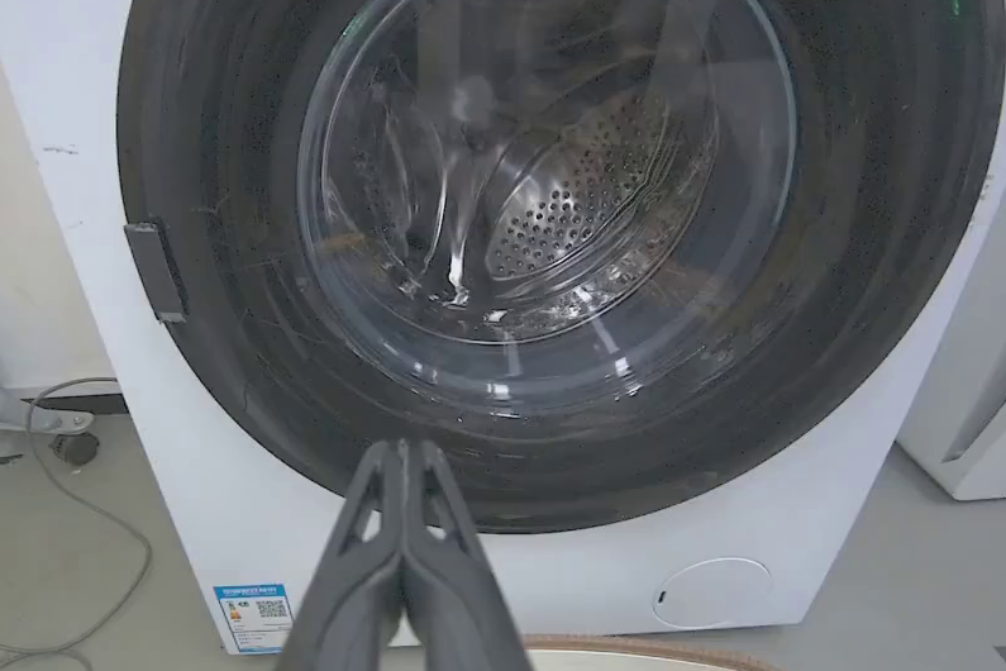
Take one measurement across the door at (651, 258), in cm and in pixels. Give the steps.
Real size ≈ 48.2 cm
Endpoints: (134, 258), (949, 258)
Apparent size = 949 − 134 = 815 px
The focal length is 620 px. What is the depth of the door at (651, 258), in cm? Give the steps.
Depth = focal length × real size / apparent size = 620 × 48.2 / 815 = 36.7 cm
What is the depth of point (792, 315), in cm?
39.6
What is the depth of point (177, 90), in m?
0.320
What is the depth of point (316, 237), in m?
0.414
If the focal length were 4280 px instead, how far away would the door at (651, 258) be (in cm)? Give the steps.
Depth = focal length × real size / apparent size = 4280 × 48.2 / 815 = 253.1 cm
